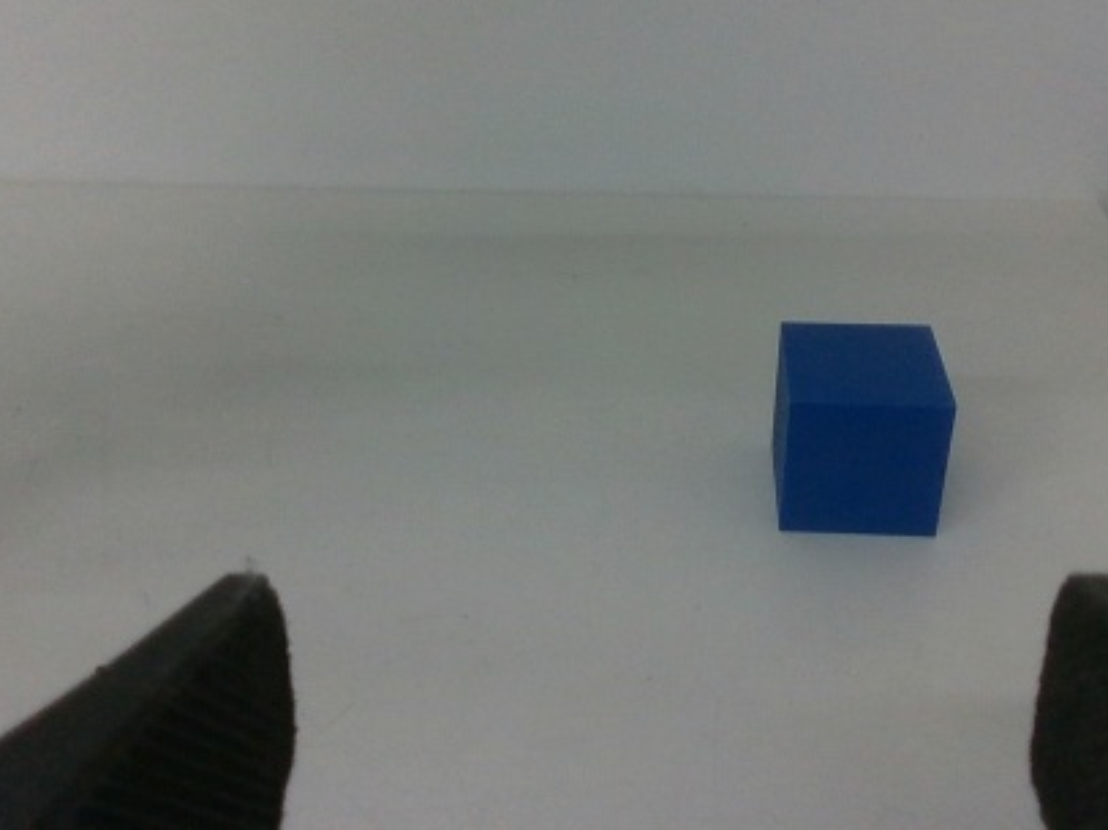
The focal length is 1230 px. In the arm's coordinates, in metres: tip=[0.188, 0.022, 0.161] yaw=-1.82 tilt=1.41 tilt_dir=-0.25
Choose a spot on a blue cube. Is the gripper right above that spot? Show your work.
Blue cube: pixel (861, 385)
Where the gripper would land: below the image
Gap right in the image ≈ 0.073 m
Gap up in the image ≈ 0.230 m
Image right, in the arm's axes = (cos(yaw), sin(yaw)) = (cos(-1.82), sin(-1.82)) = (-0.247, -0.969)
Image up, in the arm's axes = (-sin(yaw), cos(yaw)) = (0.969, -0.247)
Move = gap right · image right + gap up · image up = 0.073 · (-0.247, -0.969) + 0.230 · (0.969, -0.247) = (0.205, -0.128) m
Target = tip + move = (0.188, 0.022) + (0.205, -0.128) = (0.393, -0.106) m
Distance to move = √(0.205² + (-0.128)²) = 0.242 m
Lined up (within 0.02 m)? 0.242 ≥ 0.02, so no
